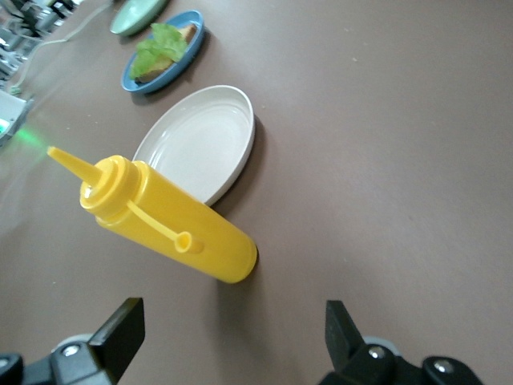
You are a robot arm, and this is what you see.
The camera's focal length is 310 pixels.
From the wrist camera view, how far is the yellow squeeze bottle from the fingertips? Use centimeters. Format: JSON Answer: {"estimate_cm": 8.4}
